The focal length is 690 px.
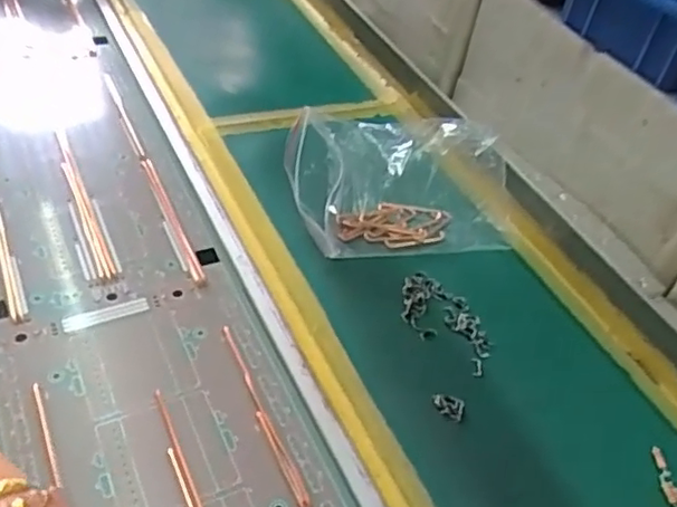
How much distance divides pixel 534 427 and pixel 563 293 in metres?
0.113

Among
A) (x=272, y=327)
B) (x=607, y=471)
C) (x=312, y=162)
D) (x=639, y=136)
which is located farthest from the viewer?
(x=639, y=136)

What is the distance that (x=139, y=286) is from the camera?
0.422 meters

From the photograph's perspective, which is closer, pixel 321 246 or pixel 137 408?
pixel 137 408

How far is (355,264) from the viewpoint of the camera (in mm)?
437

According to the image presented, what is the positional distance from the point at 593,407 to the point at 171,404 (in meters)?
0.230

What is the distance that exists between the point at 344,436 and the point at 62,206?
0.253 meters

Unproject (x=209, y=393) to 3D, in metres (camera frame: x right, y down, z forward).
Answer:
(-0.069, 0.075, 0.372)

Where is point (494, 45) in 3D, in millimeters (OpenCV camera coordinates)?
(141, -188, 624)

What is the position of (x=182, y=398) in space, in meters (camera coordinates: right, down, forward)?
(-0.083, 0.077, 0.368)

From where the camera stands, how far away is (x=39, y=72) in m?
0.599

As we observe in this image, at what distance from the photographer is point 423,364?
0.391 meters

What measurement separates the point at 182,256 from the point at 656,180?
1.137 feet

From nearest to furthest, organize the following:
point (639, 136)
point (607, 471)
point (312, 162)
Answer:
point (607, 471) → point (312, 162) → point (639, 136)

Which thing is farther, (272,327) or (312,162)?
(312,162)

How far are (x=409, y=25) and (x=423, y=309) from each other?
1.484 ft

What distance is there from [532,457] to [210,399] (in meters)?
0.169

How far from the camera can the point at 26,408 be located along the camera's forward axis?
355 millimetres

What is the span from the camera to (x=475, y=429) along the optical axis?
360mm

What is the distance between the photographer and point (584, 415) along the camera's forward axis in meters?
0.377

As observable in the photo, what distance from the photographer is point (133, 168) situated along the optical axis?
0.498 meters

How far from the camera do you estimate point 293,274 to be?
1.392 feet

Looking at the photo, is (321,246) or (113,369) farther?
(321,246)
